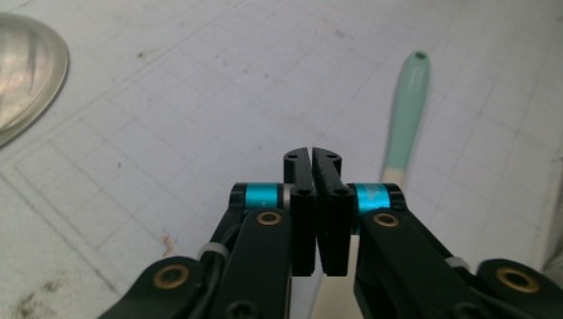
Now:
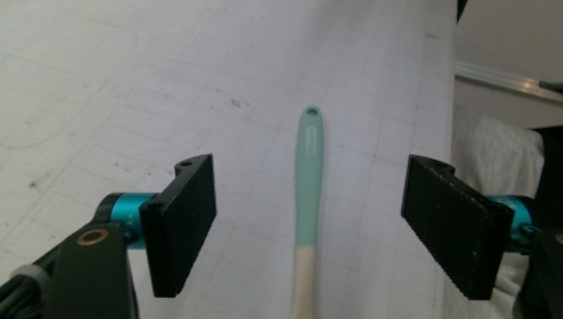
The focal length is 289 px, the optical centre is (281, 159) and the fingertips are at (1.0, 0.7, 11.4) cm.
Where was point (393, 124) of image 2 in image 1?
[506, 90]
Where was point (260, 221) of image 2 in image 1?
[349, 138]
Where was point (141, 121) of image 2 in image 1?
[246, 28]
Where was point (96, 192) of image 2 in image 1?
[194, 73]
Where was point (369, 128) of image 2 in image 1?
[478, 87]
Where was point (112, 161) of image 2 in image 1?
[213, 53]
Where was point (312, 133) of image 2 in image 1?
[418, 73]
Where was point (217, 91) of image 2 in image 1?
[323, 20]
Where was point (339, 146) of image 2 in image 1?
[442, 95]
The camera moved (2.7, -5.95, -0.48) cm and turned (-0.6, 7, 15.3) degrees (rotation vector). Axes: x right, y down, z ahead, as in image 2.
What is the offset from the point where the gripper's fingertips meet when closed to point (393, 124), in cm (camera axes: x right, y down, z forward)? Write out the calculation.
In image 1: (506, 90)
Lens distortion: small
Corrected for the turn = (506, 90) rotated by (0.6, -7, -15.3) degrees = (431, 44)
Shift in y = 44 - 124 = -80 px
Pixels from centre = 44 - 159 = -115 px
Depth = (focal length * move down - pixels from centre * move ahead) / shift = (289 * (-5.95) - (-115) * (-0.48)) / (-80) = (-1719.55 - 55.2) / (-80) = -1774.75 / (-80) = 22.2 cm
Right of the camera = (x - centre x) * depth / focal length = (393 - 281) * 22.2 / 289 = 8.6 cm
Down from the camera = (y - centre y) * depth / focal length = (124 - 159) * 22.2 / 289 = -2.7 cm
From the fingertips = (right, down, depth) - fingertips = (8.6, -2.7, 22.2) - (1.0, 0.7, 11.4) = (7.6, -3.4, 10.8) cm
Would the fingertips close on that exact spot? no
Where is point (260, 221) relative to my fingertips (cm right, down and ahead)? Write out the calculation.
In image 1: (349, 138)
Lens distortion: small
Corrected for the turn = (349, 138) rotated by (0.6, -7, -15.3) degrees = (305, 123)
Shift in y = 123 - 221 = -98 px
Pixels from centre = 123 - 159 = -36 px
Depth = (focal length * move down - pixels from centre * move ahead) / shift = (289 * (-5.95) - (-36) * (-0.48)) / (-98) = (-1719.55 - 17.28) / (-98) = -1736.83 / (-98) = 17.7 cm
Right of the camera = (x - centre x) * depth / focal length = (260 - 281) * 17.7 / 289 = -1.3 cm
Down from the camera = (y - centre y) * depth / focal length = (221 - 159) * 17.7 / 289 = 3.8 cm
From the fingertips = (right, down, depth) - fingertips = (-1.3, 3.8, 17.7) - (1.0, 0.7, 11.4) = (-2.3, 3.1, 6.3) cm
Would the fingertips close on that exact spot? no
